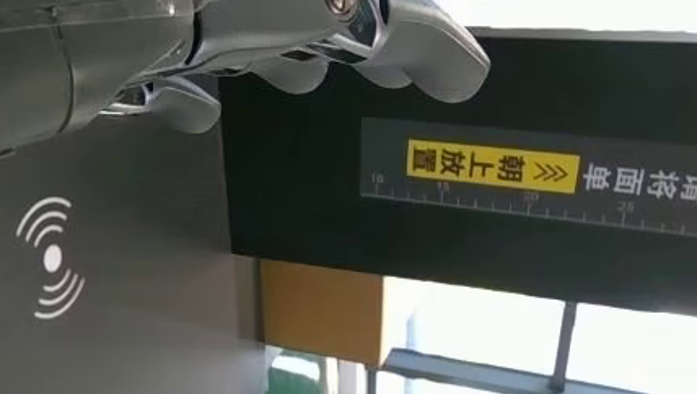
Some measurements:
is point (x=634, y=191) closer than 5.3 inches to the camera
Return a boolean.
False
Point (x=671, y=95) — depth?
29.9 centimetres
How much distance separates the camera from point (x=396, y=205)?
35.5 centimetres
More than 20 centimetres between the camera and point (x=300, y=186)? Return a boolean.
True
